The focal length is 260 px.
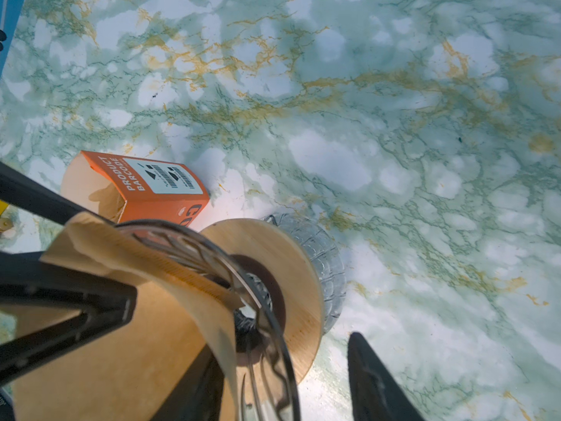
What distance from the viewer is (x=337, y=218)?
0.242 meters

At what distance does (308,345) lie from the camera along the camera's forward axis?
14.1 cm

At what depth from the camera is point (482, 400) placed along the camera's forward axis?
0.670 feet

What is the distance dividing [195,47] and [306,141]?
6.99 inches

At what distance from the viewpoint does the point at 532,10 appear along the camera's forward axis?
0.635 feet

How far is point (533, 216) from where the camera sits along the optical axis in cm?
19.4

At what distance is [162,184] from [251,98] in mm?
126

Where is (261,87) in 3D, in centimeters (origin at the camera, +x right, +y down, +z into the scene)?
(-1.9, -12.3, 26.9)

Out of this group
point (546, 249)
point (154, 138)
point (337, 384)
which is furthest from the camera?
point (154, 138)

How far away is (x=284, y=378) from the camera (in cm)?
9.4

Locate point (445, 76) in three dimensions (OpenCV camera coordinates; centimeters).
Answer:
(14.1, -10.8, 21.4)

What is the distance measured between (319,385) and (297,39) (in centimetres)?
31.8

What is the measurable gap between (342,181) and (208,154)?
0.498ft

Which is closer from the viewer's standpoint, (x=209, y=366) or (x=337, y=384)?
(x=209, y=366)

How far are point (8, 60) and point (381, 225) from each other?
24.03 inches

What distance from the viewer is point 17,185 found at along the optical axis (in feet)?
0.356

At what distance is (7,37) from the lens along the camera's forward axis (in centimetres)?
46.9

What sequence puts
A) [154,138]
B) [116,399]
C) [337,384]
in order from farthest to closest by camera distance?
[154,138]
[337,384]
[116,399]

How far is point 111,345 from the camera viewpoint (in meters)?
0.119

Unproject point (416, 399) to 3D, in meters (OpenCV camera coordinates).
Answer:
(0.114, 0.147, 0.220)

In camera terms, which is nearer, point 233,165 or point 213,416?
point 213,416

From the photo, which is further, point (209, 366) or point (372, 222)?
point (372, 222)
